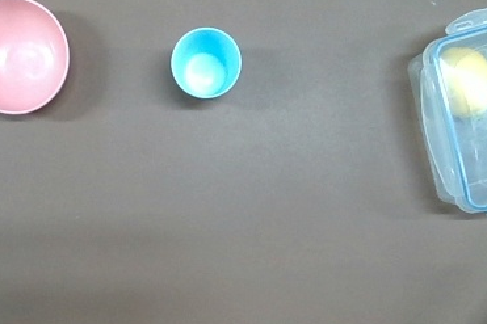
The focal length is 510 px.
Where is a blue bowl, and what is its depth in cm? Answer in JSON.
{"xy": [205, 63], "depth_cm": 62.6}
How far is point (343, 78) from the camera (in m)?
0.633
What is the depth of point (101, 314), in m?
0.675
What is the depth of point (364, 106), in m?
0.637
